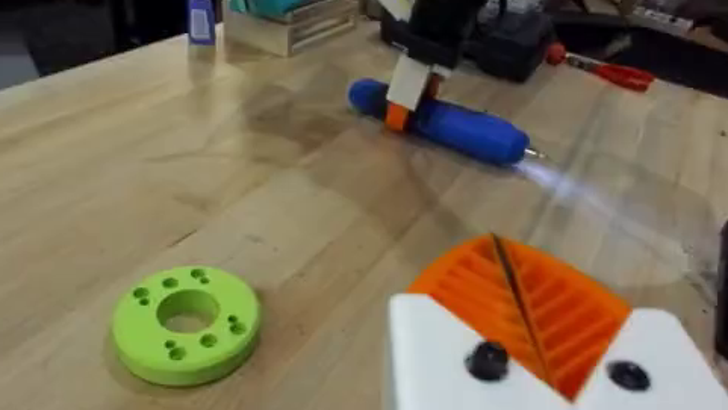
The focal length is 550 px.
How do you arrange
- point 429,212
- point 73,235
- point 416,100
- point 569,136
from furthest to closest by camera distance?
point 569,136 → point 416,100 → point 429,212 → point 73,235

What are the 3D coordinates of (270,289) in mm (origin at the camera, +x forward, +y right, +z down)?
(400, -69, 62)

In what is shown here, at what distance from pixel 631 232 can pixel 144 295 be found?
0.434m

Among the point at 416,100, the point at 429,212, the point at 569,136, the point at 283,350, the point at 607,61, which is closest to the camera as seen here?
the point at 283,350

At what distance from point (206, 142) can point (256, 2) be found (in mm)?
234

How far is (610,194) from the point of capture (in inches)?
22.74

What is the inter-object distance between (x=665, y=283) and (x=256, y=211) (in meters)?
0.354

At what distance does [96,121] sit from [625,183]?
559 mm

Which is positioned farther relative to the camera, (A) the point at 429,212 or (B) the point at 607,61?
(B) the point at 607,61

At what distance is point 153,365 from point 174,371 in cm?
1.3

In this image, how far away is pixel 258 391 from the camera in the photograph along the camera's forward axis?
12.92 inches

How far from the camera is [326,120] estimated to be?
2.067ft

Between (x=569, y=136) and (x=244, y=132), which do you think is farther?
(x=569, y=136)

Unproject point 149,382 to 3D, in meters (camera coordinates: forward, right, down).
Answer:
(0.322, -0.128, 0.105)

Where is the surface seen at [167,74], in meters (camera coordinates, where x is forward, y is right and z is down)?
(0.673, -0.237, -0.156)

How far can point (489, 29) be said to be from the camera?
2.630ft

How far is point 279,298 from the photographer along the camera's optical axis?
0.392 meters

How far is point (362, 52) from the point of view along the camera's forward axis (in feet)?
2.689

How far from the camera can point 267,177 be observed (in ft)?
1.702

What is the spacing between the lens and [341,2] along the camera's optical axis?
85.6 cm

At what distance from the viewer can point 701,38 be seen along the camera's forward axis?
106.0 centimetres

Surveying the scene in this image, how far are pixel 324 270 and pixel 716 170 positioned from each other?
1.684 feet

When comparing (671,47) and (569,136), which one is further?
(671,47)
